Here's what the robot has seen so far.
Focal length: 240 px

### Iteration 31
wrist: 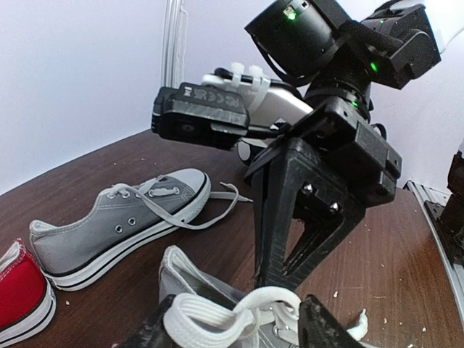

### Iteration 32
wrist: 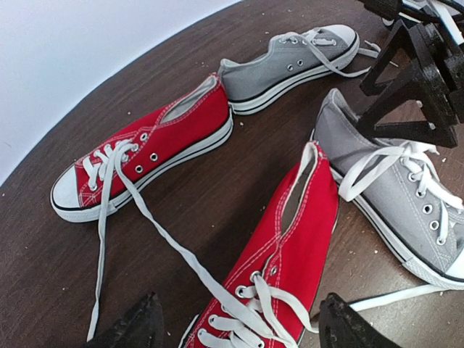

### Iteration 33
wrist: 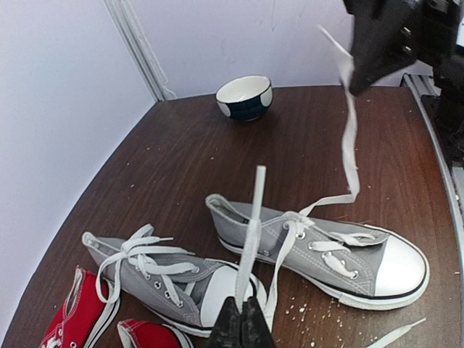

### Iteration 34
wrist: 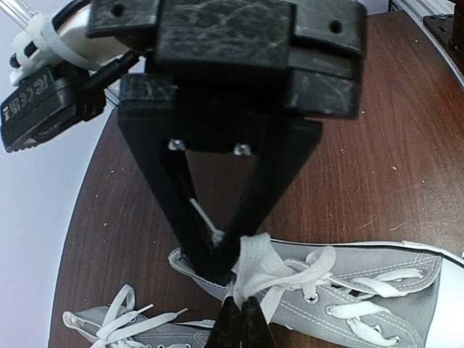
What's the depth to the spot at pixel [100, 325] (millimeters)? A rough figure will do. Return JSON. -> {"estimate_mm": 210}
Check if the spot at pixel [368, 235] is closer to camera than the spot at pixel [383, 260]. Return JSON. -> {"estimate": false}
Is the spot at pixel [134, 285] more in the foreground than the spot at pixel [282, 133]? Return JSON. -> {"estimate": false}
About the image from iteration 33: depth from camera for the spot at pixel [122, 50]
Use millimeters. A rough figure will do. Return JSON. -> {"estimate_mm": 597}
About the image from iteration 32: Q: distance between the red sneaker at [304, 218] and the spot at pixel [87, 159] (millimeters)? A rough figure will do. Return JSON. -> {"estimate_mm": 248}
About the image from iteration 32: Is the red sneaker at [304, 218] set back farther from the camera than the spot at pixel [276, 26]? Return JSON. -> {"estimate": false}
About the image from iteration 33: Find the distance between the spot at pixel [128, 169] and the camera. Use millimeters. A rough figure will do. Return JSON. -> {"estimate_mm": 500}
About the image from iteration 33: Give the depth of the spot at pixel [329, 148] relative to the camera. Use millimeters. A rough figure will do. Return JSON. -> {"estimate_mm": 374}
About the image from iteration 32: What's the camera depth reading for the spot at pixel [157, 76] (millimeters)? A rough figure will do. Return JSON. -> {"estimate_mm": 372}
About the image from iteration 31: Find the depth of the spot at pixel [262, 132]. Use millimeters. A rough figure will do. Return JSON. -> {"estimate_mm": 148}
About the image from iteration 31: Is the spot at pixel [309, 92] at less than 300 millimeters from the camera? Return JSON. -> {"estimate": true}
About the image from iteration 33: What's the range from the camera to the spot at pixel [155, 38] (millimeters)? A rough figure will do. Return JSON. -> {"estimate_mm": 607}
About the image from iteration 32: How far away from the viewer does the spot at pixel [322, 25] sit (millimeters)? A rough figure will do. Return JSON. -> {"estimate_mm": 388}
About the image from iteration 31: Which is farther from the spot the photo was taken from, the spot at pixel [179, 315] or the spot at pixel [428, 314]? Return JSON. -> {"estimate": "spot at pixel [428, 314]"}
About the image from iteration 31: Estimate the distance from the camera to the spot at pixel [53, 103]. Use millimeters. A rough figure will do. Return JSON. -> {"estimate_mm": 376}
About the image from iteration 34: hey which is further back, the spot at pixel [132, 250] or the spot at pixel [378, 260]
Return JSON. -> {"estimate": "spot at pixel [132, 250]"}
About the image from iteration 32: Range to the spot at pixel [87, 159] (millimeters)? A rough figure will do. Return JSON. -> {"estimate_mm": 253}
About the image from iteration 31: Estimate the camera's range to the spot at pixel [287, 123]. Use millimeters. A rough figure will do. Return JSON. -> {"estimate_mm": 156}
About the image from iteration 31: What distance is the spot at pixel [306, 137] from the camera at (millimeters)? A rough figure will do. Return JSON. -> {"estimate_mm": 137}
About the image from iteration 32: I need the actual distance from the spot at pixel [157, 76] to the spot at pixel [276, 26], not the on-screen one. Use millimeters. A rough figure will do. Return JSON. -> {"estimate_mm": 242}
